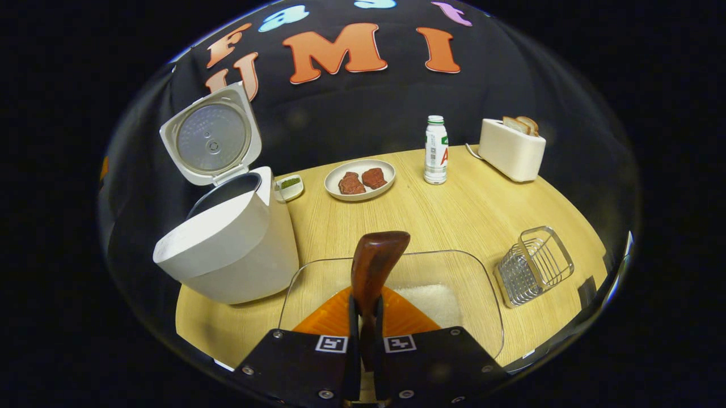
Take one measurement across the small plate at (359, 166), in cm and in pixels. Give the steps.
Real size ≈ 20.8 cm
Opposite edges: (325, 187), (395, 173)
Size in pixels = √((395 - 325)² + (187 - 173)²) = 71 px
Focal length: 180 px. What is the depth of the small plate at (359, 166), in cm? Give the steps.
Depth = focal length · real size / size in pixels = 180 · 20.8 / 71 = 52.7 cm
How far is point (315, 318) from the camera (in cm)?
8.8
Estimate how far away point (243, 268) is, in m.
0.181
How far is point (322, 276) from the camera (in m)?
0.283
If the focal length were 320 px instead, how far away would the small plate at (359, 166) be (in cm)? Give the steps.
Depth = focal length · real size / size in pixels = 320 · 20.8 / 71 = 93.7 cm
